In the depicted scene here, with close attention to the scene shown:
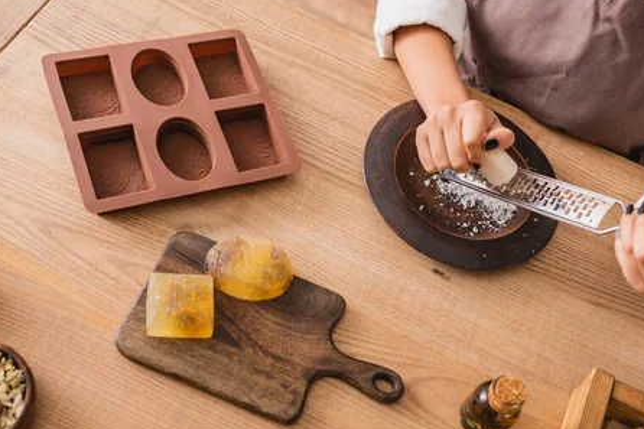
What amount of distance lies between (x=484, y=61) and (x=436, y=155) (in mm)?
362

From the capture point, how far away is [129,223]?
913 millimetres

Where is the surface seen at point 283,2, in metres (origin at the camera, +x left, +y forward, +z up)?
(0.06, 1.16, 0.36)

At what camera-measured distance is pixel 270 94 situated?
1047 millimetres

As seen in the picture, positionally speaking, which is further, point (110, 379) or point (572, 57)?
point (572, 57)

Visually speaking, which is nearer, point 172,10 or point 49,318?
point 49,318

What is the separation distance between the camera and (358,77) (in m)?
1.12

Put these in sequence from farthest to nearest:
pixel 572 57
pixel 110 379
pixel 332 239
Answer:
pixel 572 57, pixel 332 239, pixel 110 379

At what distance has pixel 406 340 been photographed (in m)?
0.90

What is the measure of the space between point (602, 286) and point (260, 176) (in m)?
0.53

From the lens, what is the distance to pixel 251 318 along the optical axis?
2.86 ft

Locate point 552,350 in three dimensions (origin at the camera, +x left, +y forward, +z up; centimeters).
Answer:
(-32, 94, -19)

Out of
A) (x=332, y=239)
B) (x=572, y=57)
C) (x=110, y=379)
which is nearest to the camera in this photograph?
(x=110, y=379)

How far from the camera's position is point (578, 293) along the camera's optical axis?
99 centimetres

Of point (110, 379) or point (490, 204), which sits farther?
point (490, 204)

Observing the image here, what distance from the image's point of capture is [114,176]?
94 centimetres

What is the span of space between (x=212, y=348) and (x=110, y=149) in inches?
12.8

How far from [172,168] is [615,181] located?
70 centimetres

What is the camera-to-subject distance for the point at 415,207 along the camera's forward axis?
39.1 inches

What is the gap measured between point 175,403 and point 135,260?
0.20 metres

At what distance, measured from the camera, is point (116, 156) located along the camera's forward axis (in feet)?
3.13

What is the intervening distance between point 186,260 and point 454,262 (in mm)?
368

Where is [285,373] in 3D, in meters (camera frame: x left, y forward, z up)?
(0.05, 0.84, -0.20)
